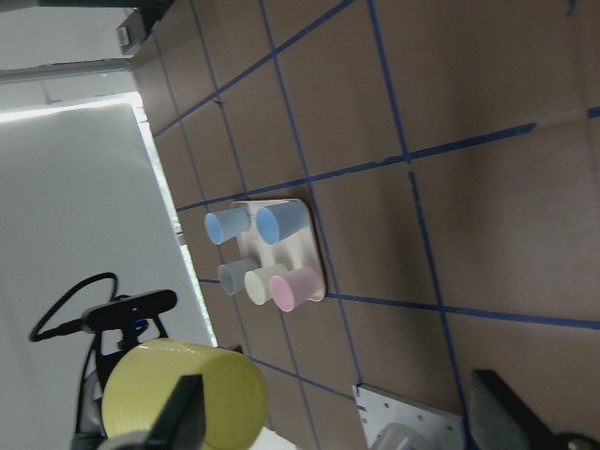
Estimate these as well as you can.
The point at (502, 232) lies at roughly 0.55 meters from the camera.
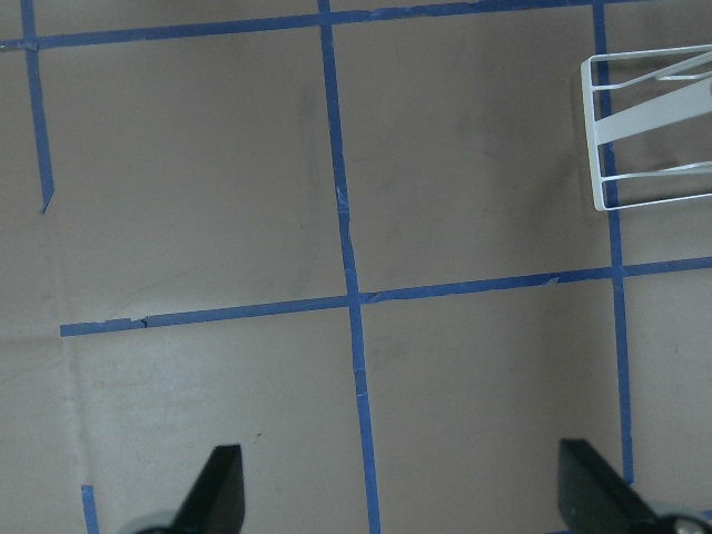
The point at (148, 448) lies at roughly 0.45 meters from the camera.
